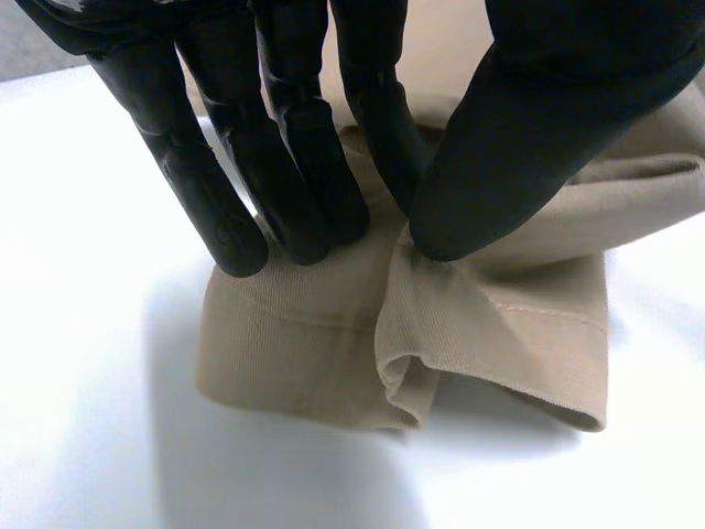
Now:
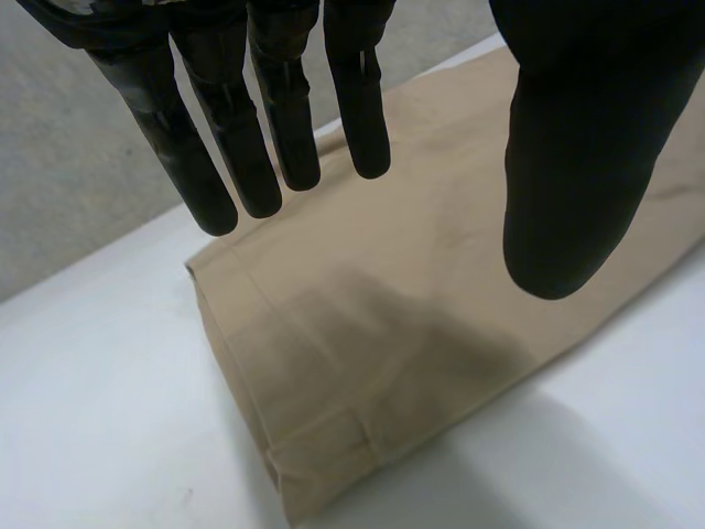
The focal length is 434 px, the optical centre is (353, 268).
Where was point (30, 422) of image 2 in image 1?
out of view
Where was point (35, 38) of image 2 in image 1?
out of view
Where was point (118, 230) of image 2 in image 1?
[27, 68]
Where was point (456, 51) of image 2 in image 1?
out of view
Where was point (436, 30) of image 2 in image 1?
out of view
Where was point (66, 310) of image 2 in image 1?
out of view
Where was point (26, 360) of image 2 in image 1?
out of view
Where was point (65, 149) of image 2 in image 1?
out of view
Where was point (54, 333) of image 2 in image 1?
out of view
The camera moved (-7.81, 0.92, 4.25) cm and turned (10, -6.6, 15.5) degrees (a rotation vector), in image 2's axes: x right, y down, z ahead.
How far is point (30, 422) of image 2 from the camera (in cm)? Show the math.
Same point in image 1: out of view, so can't triangulate
Depth by eye ≈ 38.0 cm
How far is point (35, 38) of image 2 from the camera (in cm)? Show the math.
Same point in image 1: out of view, so can't triangulate
Depth by eye ≈ 54.1 cm
